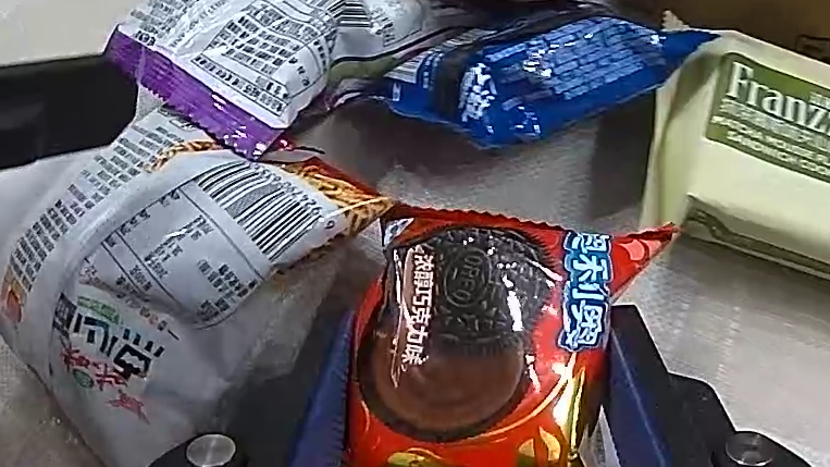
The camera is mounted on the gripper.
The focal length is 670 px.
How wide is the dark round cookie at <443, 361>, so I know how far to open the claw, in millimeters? Approximately 27 millimeters.
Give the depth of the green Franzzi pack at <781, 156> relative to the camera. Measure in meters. Depth: 0.165 meters.
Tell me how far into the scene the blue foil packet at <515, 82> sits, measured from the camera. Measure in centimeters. 17.3 centimeters, roughly.
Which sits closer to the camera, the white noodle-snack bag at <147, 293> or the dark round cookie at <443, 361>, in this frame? the dark round cookie
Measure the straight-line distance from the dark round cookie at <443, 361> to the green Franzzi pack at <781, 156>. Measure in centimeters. It comes to 11.0 centimeters.
